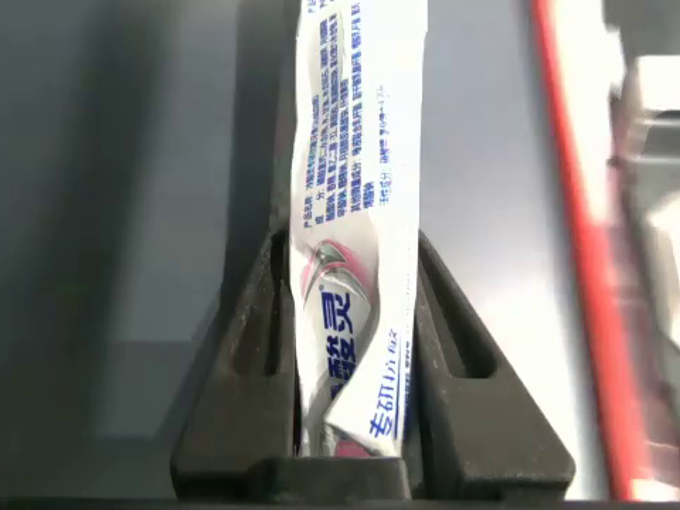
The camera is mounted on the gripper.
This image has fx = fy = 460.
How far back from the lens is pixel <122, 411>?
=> Approximately 135 millimetres.
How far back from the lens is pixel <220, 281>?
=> Approximately 150 millimetres.
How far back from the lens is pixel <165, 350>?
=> Approximately 141 millimetres.
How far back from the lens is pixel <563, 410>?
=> Approximately 141 millimetres.
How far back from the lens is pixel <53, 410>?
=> Approximately 132 millimetres.
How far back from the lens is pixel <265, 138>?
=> Approximately 170 millimetres.
